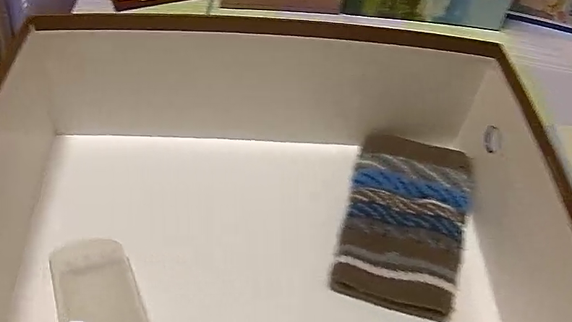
Left or right: in which direction does the striped knit pouch need to move to be horizontally centred, with the camera kept still? Answer: left
Looking at this image, is the striped knit pouch narrow enough for a gripper whose fingers open to 0.047 m? Answer: no
